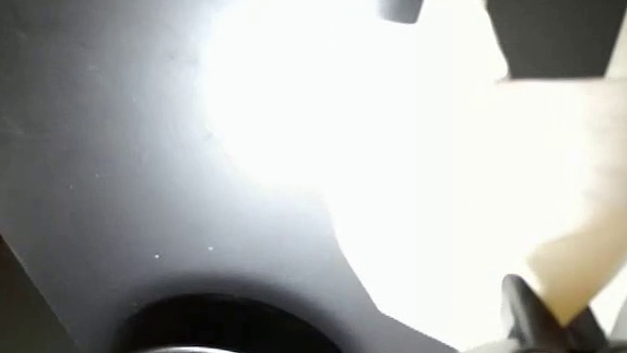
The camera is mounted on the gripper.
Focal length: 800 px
<question>is pixel (291,21) more distant from the lens than the crumpled tissue near (595,163)</question>
<answer>yes</answer>
<question>Let me know the depth of pixel (620,139). (Unit: meters) A rough figure will do. Reply in plain English.</question>
<answer>Close to 0.14 m.</answer>
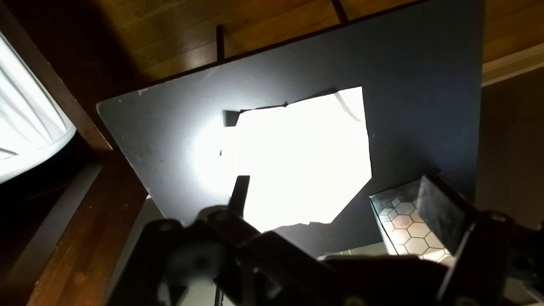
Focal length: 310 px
<question>is pixel (142,213) more distant from the lens than pixel (44,242)</question>
<answer>yes</answer>
<question>Let me know the depth of the bright white sheet near (303,160). (Unit: meters) A rough figure will do. Reply in plain English.</question>
<answer>Close to 0.44 m.</answer>
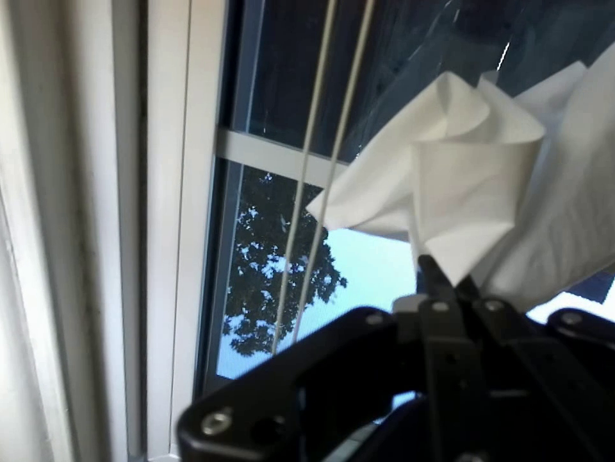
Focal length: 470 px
<question>is pixel (161,384) more distant from the lens than pixel (187,118)</question>
<answer>yes</answer>
<question>Let me know the depth of pixel (191,313). (Unit: meters) A rough figure will do. Reply in plain English.</question>
<answer>Close to 0.29 m.</answer>
